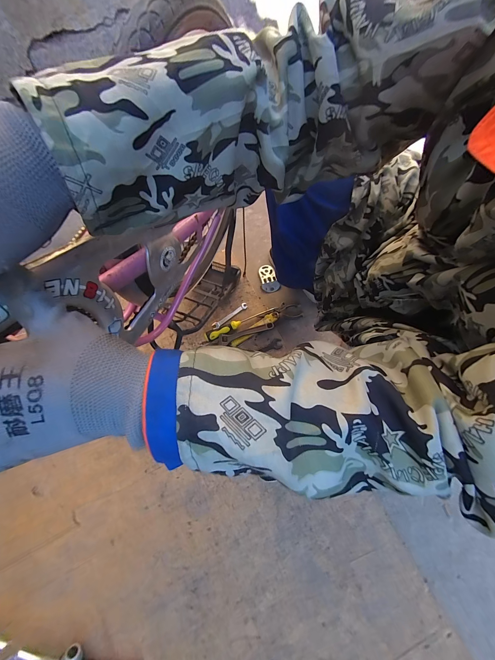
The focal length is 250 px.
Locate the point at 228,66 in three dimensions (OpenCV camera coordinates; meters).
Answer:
(-0.012, -0.182, 0.178)

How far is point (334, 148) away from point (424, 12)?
0.298ft

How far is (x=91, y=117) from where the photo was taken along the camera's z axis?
150 millimetres

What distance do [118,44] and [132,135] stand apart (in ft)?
0.568

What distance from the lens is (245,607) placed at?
0.574m

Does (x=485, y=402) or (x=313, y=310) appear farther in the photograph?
(x=313, y=310)

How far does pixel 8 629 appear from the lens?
553 millimetres

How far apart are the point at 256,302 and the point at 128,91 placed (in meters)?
0.677

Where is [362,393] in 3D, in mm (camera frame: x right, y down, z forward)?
(81, 44, 172)

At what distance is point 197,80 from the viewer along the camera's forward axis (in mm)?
173

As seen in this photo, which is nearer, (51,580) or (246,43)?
(246,43)

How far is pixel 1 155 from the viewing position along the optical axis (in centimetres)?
14.2

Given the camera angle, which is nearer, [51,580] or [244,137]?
[244,137]

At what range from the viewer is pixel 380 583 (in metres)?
0.571

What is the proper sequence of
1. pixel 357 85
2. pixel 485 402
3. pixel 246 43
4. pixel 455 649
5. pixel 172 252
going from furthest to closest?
1. pixel 455 649
2. pixel 172 252
3. pixel 357 85
4. pixel 246 43
5. pixel 485 402

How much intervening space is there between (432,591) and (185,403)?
33.01 inches

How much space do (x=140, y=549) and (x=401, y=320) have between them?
0.787 m

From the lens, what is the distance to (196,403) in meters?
0.154

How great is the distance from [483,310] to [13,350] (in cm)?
33.3

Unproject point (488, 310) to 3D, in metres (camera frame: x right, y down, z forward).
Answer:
(0.191, -0.015, 0.194)

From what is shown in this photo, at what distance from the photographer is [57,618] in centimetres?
55.7

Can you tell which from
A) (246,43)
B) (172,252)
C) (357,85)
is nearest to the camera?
(246,43)

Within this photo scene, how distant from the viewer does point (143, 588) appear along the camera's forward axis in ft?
1.916
